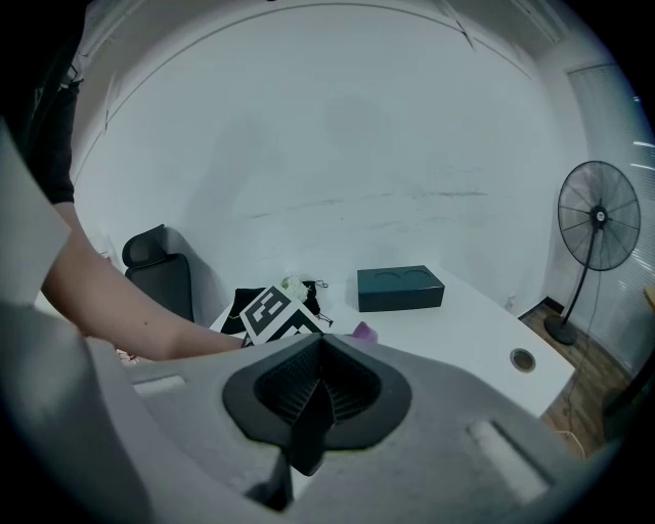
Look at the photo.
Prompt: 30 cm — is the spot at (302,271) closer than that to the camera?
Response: no

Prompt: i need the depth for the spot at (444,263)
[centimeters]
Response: 57.6 cm

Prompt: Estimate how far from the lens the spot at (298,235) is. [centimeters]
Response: 54.7 cm

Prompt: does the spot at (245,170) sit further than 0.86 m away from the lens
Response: no

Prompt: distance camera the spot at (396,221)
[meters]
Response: 0.529 m

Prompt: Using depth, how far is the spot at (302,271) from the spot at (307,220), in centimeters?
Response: 19.5 cm

